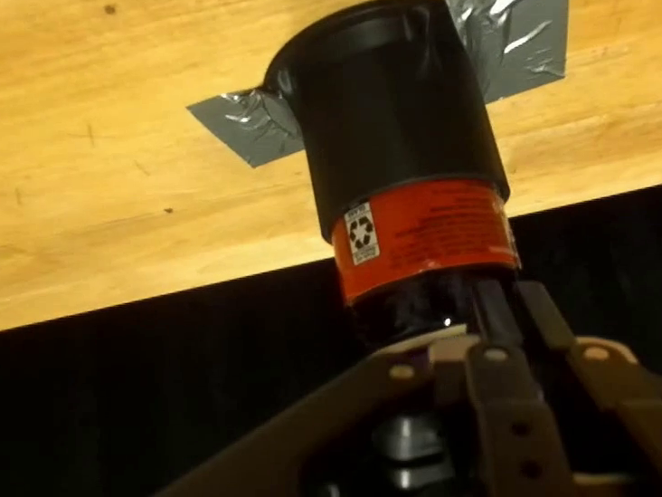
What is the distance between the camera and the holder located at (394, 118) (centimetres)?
roughly 24.4 cm

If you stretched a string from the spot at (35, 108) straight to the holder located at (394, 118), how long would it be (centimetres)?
roughly 14.6 cm

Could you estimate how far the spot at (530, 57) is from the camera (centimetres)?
roughly 30.1 cm

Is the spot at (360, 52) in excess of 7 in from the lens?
yes

